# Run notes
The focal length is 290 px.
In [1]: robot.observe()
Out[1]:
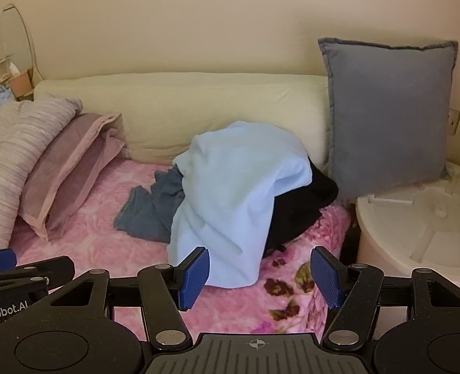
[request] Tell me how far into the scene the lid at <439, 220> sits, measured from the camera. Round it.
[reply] 63 centimeters
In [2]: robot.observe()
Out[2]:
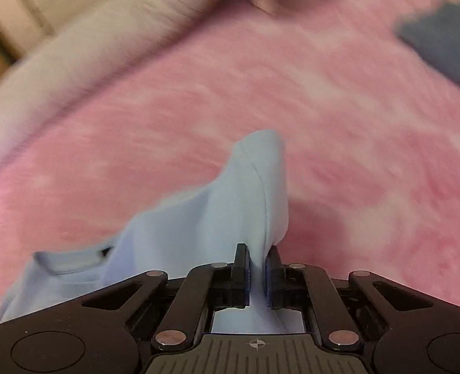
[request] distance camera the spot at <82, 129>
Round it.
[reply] 43 centimeters
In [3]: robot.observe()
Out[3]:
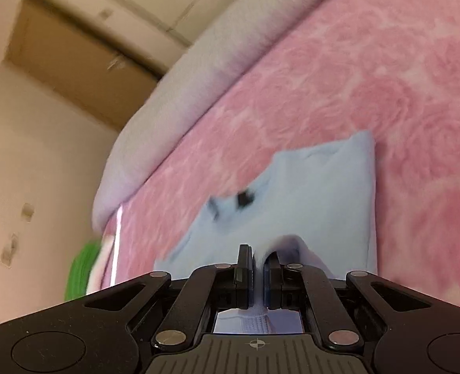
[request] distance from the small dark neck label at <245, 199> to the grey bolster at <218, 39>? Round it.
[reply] 56 centimeters
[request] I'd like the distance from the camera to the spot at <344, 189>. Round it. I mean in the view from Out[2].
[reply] 21 centimeters
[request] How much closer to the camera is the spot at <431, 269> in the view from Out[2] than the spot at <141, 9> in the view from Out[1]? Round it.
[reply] 74 centimeters
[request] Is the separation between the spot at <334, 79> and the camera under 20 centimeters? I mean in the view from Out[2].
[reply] no
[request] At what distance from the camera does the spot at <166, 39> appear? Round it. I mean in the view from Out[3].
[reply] 198 centimeters
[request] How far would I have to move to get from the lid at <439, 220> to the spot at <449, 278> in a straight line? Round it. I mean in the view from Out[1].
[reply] 19 centimeters
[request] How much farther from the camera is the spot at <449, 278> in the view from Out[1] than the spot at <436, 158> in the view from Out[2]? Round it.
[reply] 30 centimeters
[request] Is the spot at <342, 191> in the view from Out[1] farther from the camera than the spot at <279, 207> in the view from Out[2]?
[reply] yes
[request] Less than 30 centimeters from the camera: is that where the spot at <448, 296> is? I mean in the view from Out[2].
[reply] yes
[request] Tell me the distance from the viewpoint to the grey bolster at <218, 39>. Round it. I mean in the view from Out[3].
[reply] 78 centimeters
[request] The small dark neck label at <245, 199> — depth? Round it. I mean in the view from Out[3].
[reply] 45 centimeters
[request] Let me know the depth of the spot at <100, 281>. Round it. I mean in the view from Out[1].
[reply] 8 centimeters
